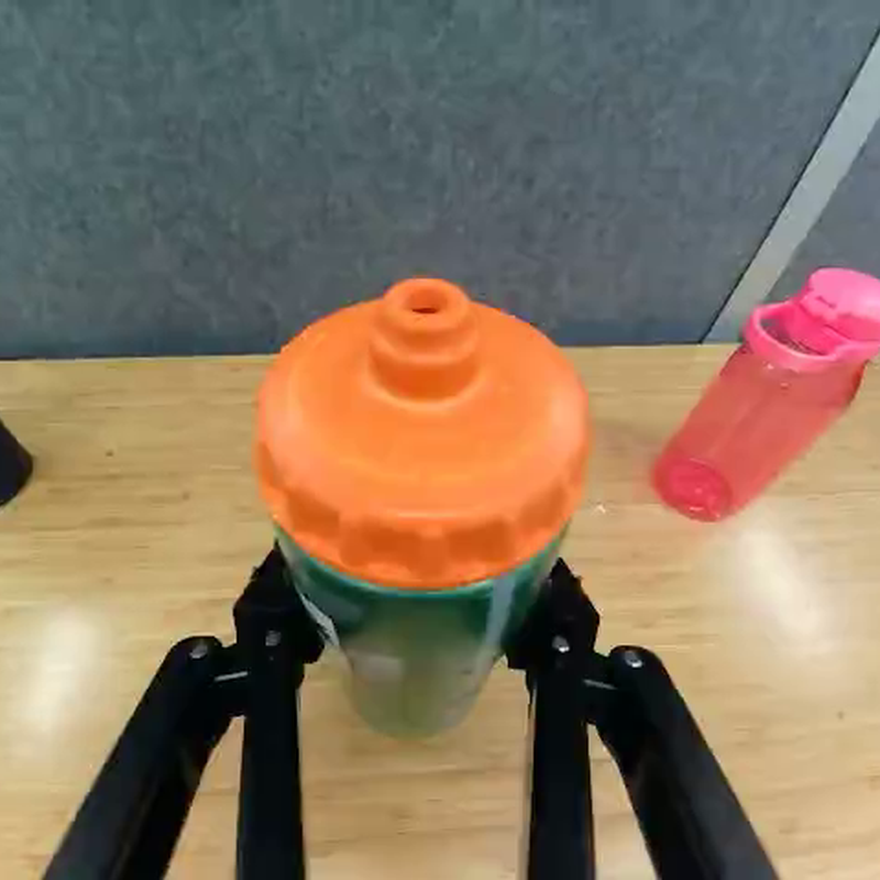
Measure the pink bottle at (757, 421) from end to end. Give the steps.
Actual size: about 16.9 cm
Endpoints: (693, 516), (858, 274)
Size in the image = sqrt((858 - 693)^2 + (516 - 274)^2) = 293 px
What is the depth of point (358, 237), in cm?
37.8
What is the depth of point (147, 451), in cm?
34.4
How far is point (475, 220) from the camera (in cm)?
37.5
